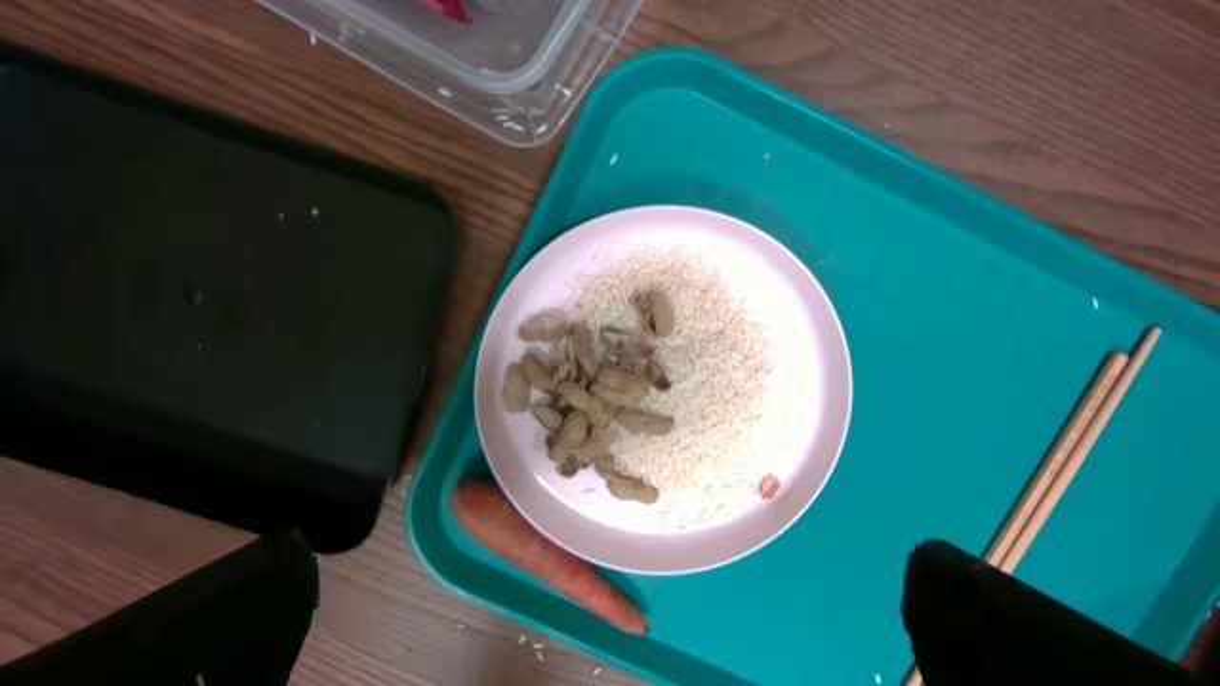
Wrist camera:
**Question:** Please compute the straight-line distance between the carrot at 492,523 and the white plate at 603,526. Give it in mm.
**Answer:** 59

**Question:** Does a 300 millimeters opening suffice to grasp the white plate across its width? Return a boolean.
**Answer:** true

